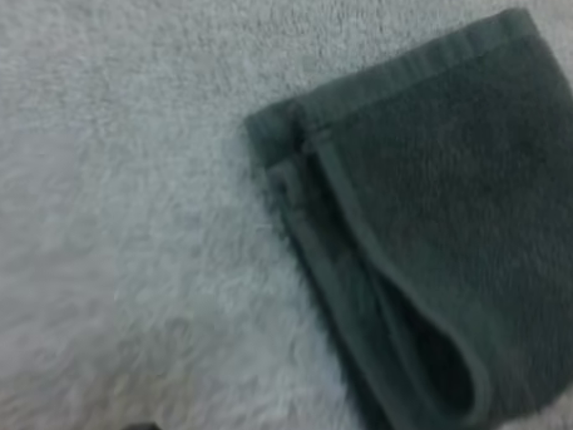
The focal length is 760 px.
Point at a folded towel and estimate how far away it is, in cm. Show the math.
Location: (457, 226)
Endpoints: (374, 66), (542, 408)
Apparent size = √((542 − 374)² + (408 − 66)²) = 381 px
True size ≈ 14.8 cm
Distance from the camera = focal length × true size / apparent size = 760 × 14.8 / 381 = 29.5 cm
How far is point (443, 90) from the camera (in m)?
0.30
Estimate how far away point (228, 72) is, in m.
0.27
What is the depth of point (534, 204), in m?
0.31
